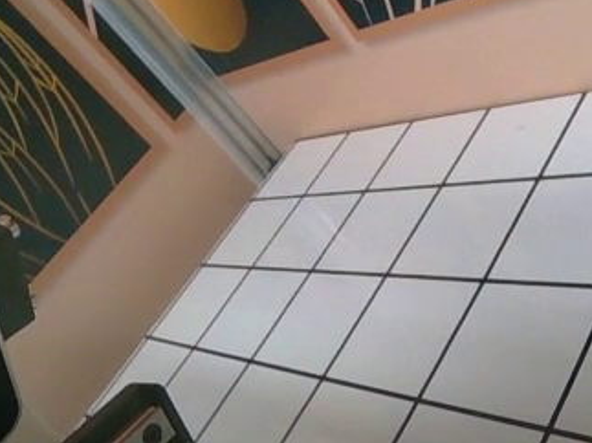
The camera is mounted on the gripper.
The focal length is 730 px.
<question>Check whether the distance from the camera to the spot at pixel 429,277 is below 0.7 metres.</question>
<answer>yep</answer>
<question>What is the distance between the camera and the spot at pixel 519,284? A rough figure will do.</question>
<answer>approx. 0.47 metres</answer>
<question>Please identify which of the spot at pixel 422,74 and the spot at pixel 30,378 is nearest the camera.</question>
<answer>the spot at pixel 422,74</answer>
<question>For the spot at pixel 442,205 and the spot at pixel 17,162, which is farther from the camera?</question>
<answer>the spot at pixel 17,162</answer>
